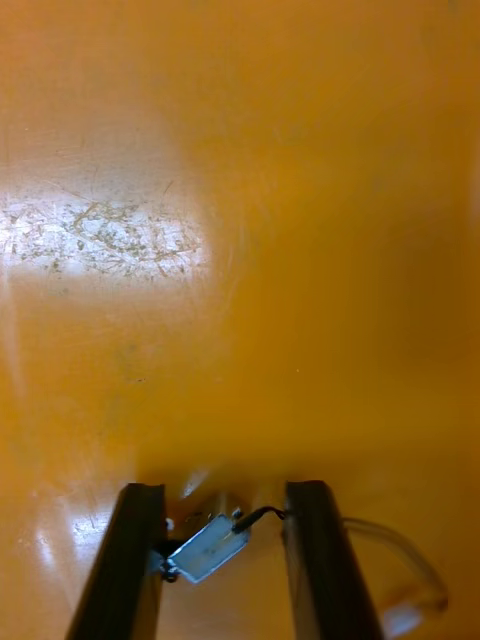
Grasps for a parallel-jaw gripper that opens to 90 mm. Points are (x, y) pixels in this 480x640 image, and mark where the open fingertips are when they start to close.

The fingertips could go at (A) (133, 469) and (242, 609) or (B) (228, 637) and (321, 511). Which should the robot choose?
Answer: A

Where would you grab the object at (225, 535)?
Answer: [[171, 484], [249, 571]]

